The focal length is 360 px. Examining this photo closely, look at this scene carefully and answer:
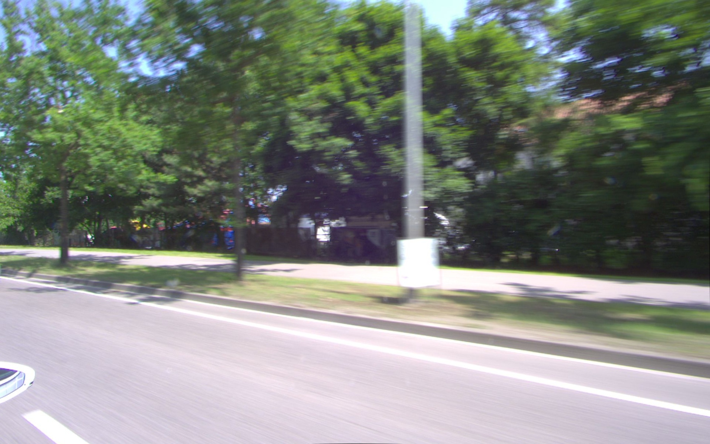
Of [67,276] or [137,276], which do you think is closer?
[137,276]

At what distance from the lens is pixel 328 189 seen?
15.0 meters

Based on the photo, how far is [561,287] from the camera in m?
8.10

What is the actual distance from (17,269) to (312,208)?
10.9 metres

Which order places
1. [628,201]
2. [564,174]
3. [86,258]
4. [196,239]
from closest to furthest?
[628,201], [564,174], [86,258], [196,239]

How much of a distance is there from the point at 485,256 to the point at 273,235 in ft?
46.9

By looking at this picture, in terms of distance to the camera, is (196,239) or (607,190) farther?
(196,239)

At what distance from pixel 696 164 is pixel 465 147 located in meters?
7.57

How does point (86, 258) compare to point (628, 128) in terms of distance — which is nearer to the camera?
point (628, 128)

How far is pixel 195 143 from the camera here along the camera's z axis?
10.3 meters

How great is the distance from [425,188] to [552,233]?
531cm

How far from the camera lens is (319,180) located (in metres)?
14.5

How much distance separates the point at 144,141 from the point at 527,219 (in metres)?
15.3

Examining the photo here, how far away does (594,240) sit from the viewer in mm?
12022

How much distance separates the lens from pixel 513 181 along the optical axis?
1362 cm

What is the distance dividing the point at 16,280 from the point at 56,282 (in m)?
1.74

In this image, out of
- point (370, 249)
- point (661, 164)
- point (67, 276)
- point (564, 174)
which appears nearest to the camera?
point (661, 164)

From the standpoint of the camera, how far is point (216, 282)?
921 centimetres

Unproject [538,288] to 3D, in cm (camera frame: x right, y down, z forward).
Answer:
(408, 127, 808)

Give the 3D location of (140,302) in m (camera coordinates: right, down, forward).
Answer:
(-4.46, 1.47, 7.52)

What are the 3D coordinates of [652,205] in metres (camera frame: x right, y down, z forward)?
(9.05, -0.69, 11.04)

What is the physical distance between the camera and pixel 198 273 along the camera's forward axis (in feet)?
37.1

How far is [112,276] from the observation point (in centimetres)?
1052
